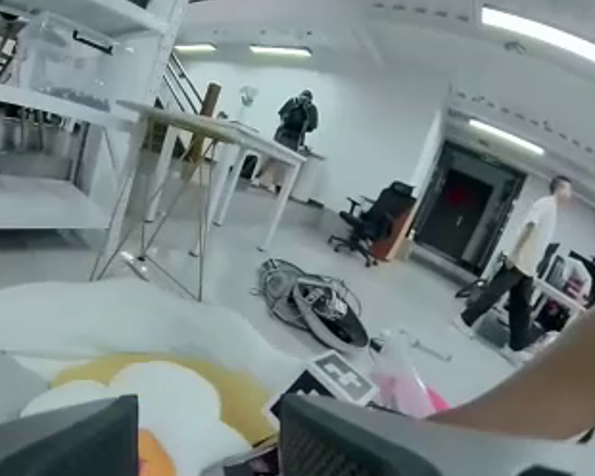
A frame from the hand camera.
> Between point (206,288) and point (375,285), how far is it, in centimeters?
~197.5 cm
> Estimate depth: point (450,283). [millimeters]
It's 5450 mm away.
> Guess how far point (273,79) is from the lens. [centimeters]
Maybe 538.8 cm.
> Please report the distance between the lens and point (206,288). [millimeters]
Roughly 1322 mm from the viewpoint.
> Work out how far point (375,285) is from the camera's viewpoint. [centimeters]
Depth: 288.3 cm.
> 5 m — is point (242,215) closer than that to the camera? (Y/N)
Y
